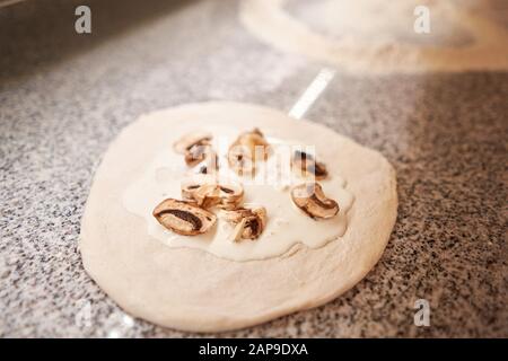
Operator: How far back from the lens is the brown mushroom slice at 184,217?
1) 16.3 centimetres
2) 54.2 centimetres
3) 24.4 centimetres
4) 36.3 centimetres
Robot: 2
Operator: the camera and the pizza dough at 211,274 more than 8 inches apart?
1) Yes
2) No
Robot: 1
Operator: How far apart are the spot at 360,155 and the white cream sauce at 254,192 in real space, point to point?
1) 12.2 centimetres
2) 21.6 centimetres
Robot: 1
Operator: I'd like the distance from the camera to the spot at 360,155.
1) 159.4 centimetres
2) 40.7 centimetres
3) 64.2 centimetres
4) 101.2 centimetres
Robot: 3
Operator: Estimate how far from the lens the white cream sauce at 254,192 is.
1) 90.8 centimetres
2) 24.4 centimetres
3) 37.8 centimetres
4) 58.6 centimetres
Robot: 4
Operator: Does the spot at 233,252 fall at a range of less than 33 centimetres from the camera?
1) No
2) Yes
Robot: 1
